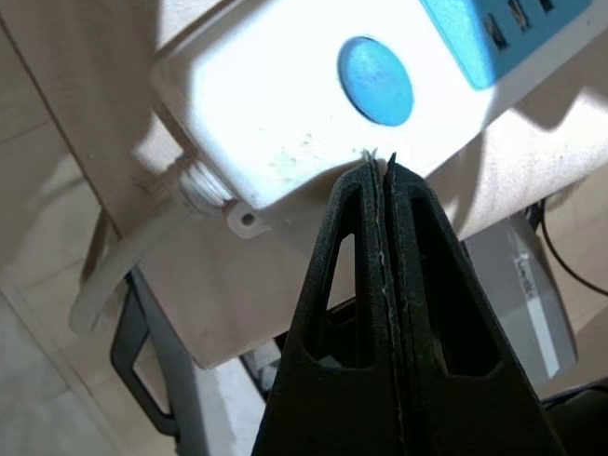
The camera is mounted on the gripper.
Q1. Depth of the blue button at <373, 74> from the viewer?
A1. 13.3 centimetres.

Q2. Depth of the power strip at <431, 7> from the viewer?
A2. 13.4 centimetres.

Q3. Is the blue button at <373, 74>'s width under 3 centimetres? Return a boolean.
A3. True

Q4. How long is the blue button at <373, 74> from one end to the other?
A4. 2.1 centimetres.

